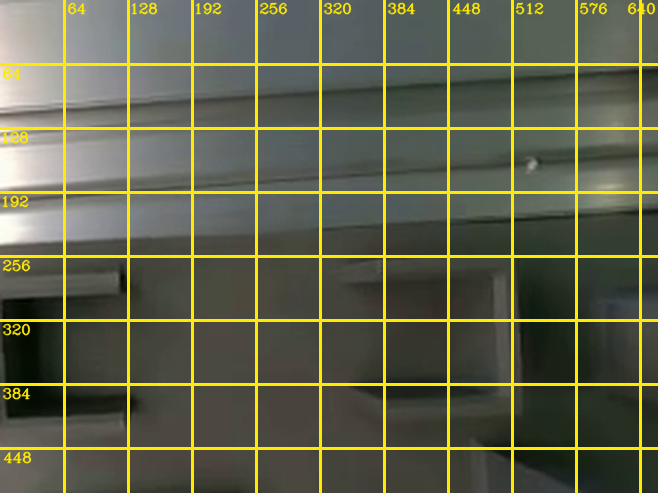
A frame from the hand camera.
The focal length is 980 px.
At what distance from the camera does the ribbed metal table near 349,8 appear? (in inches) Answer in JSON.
{"result_in": 11.0}
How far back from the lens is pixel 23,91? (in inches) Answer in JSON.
{"result_in": 10.3}
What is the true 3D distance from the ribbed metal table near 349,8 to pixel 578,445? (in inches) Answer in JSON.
{"result_in": 5.4}
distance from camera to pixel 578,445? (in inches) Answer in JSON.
{"result_in": 11.2}
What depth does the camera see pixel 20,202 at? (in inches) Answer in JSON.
{"result_in": 10.3}
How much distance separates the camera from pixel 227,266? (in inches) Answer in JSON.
{"result_in": 10.5}
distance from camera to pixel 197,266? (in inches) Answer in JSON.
{"result_in": 10.4}
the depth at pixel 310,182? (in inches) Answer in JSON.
{"result_in": 10.9}
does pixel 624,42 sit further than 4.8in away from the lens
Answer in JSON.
{"result": true}
